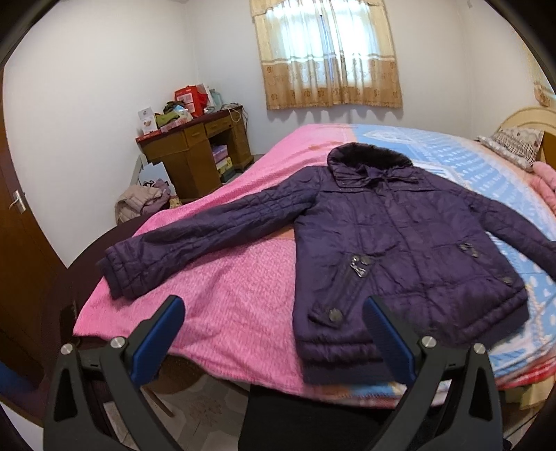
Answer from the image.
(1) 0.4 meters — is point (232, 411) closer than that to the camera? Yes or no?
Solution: no
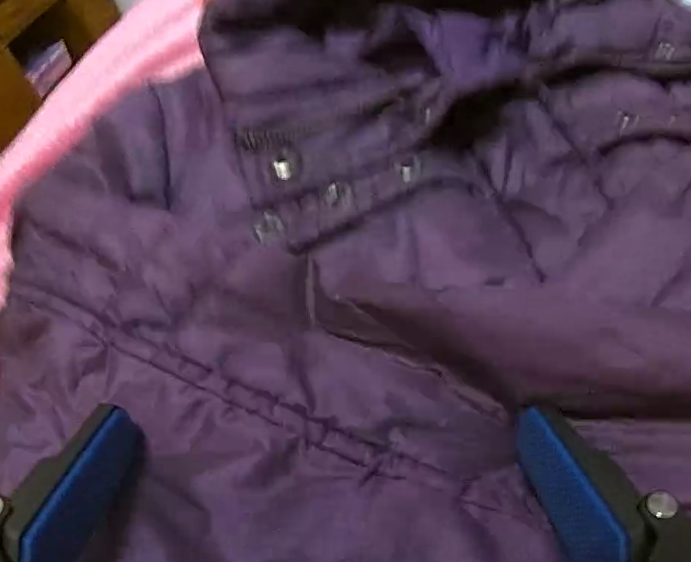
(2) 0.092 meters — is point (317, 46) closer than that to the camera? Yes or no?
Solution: no
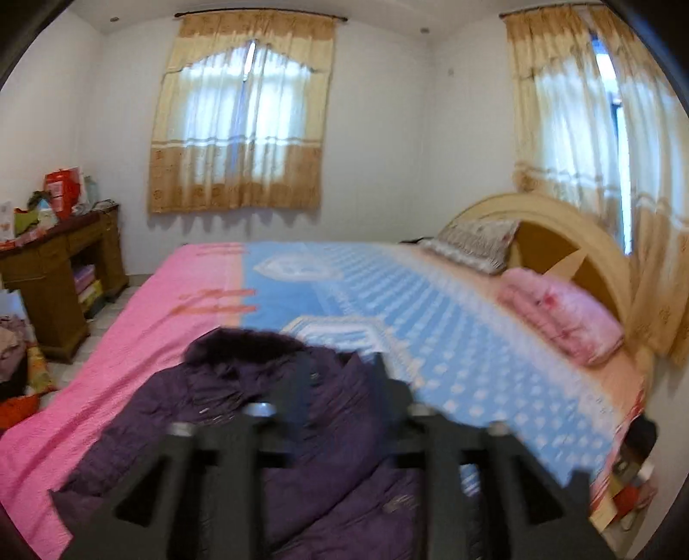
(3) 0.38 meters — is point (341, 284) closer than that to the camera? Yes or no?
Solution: no
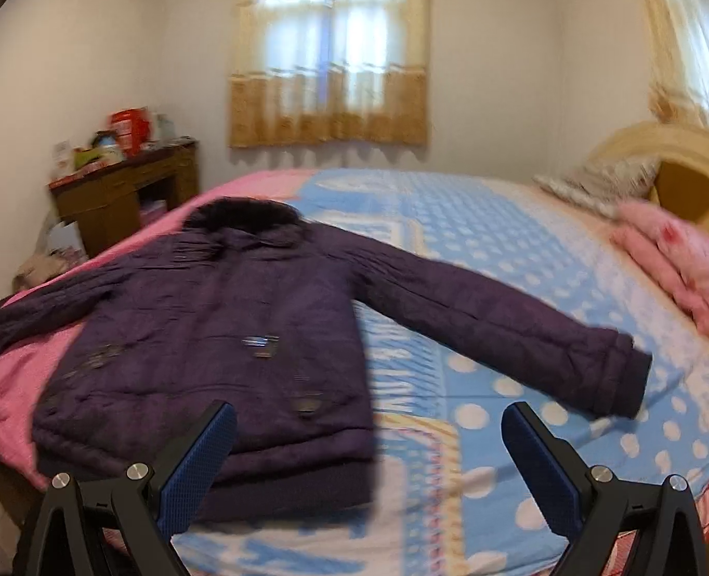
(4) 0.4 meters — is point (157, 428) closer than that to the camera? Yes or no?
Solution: yes
